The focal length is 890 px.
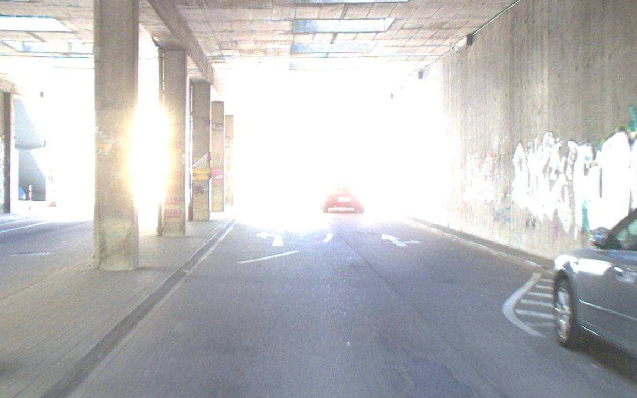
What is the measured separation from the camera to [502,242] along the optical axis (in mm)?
19787

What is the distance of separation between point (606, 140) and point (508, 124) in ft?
19.0

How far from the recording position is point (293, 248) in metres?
18.9

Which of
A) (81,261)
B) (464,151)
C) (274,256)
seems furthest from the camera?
(464,151)

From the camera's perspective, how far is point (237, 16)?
19.5 metres

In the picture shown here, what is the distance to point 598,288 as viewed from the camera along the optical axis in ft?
24.9

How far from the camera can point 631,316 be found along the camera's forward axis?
22.4 ft

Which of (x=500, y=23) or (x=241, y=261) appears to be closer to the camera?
(x=241, y=261)

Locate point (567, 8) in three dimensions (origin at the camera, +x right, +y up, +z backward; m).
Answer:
(4.31, 3.14, -15.39)

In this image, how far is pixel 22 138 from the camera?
40634 millimetres

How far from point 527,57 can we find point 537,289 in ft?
22.2

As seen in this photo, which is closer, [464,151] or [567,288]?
[567,288]

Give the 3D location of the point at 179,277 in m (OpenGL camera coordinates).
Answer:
(-2.06, -1.10, -13.13)

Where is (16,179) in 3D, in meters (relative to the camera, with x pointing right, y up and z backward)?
(-14.04, 0.87, -41.15)

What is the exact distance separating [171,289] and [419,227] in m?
15.7

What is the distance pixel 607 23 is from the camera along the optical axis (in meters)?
13.5

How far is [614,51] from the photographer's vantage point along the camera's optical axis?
1327cm

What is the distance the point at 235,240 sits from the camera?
66.9ft

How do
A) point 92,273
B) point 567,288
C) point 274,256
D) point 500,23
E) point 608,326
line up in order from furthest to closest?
point 500,23 > point 274,256 > point 92,273 > point 567,288 > point 608,326

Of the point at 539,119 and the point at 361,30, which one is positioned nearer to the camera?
the point at 539,119

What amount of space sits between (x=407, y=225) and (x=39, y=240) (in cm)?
1191

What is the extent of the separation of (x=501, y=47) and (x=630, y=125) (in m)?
7.53

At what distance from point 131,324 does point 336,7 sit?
1135 cm
